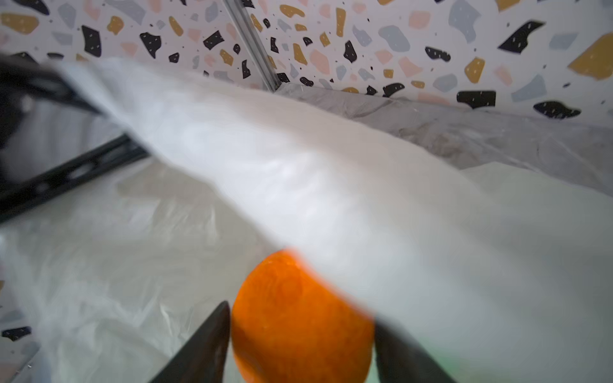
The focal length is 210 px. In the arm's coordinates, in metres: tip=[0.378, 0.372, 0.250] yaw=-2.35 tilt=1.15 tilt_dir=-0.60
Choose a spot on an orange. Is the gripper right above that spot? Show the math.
Orange: pixel (298, 338)
Where the gripper would land: (303, 312)
Error right in the image ≈ 0.008 m, after correcting for the viewing angle (in raw pixels, the point is left of the landing spot)
Error up in the image ≈ -0.011 m
Image right, in the arm's axes = (cos(yaw), sin(yaw)) = (cos(-2.35), sin(-2.35)) = (-0.703, -0.711)
Image up, in the arm's axes = (-sin(yaw), cos(yaw)) = (0.711, -0.703)
Move = error right * image right + error up * image up = 0.008 * (-0.703, -0.711) + (-0.011) * (0.711, -0.703) = (-0.013, 0.002) m
Goal = tip + move = (0.378, 0.372) + (-0.013, 0.002) = (0.365, 0.374) m
Distance to move = sqrt((-0.013)^2 + 0.002^2) = 0.013 m
Lined up (within 0.02 m)? 0.013 < 0.02, so yes
